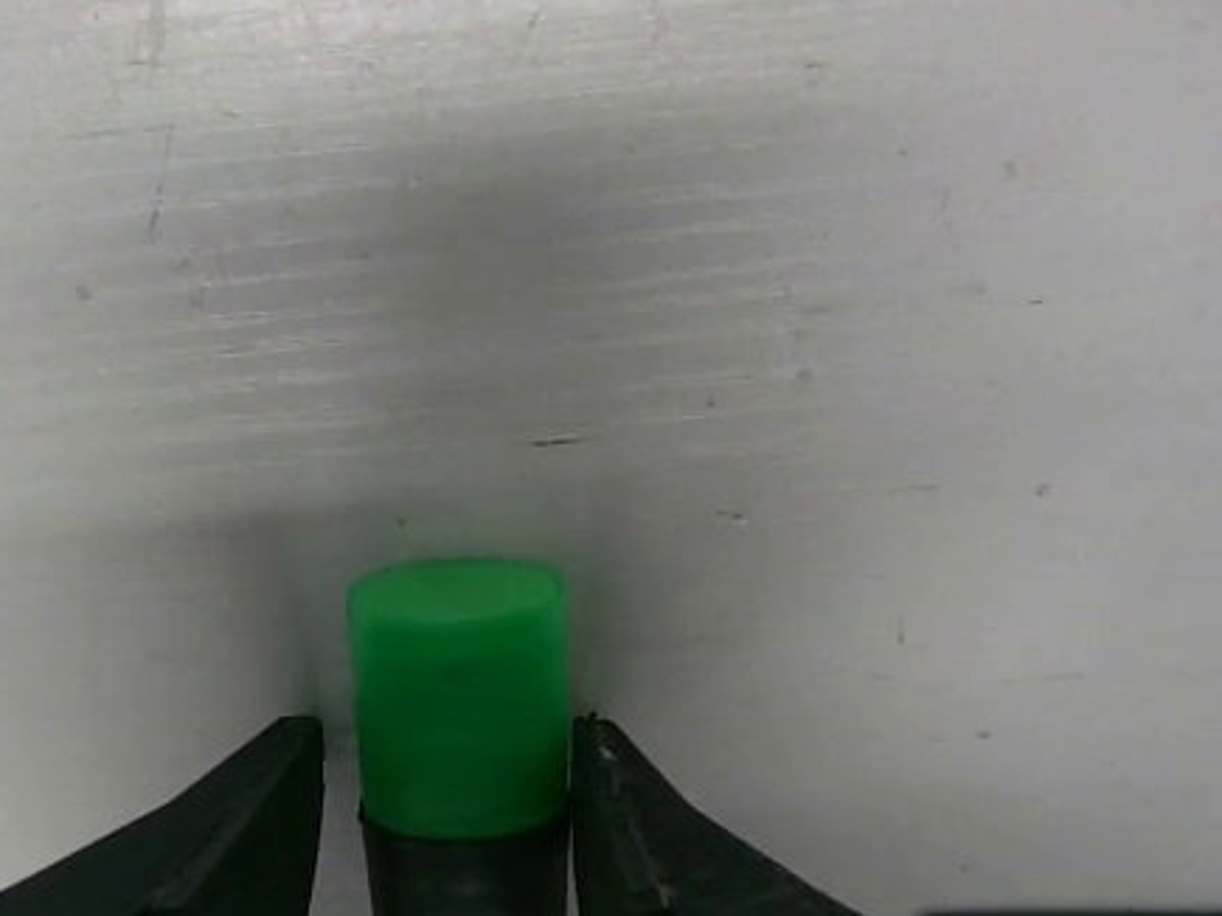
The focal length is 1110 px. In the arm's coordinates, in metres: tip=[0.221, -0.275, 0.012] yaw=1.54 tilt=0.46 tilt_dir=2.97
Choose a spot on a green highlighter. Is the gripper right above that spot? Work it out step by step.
Green highlighter: pixel (462, 858)
Going straight down, the gripper lands at: (441, 738)
Gap right in the image: about 0.001 m
Gap up in the image: about -0.009 m
Image right, in the arm's axes = (cos(yaw), sin(yaw)) = (cos(1.54), sin(1.54)) = (0.031, 1.000)
Image up, in the arm's axes = (-sin(yaw), cos(yaw)) = (-1.000, 0.031)
Move = gap right * image right + gap up * image up = 0.001 * (0.031, 1.000) + (-0.009) * (-1.000, 0.031) = (0.009, 0.001) m
Goal = tip + move = (0.221, -0.275) + (0.009, 0.001) = (0.230, -0.274) m
Distance to move = sqrt(0.009^2 + 0.001^2) = 0.009 m
Lined up (within 0.02 m)? 0.009 < 0.02, so yes
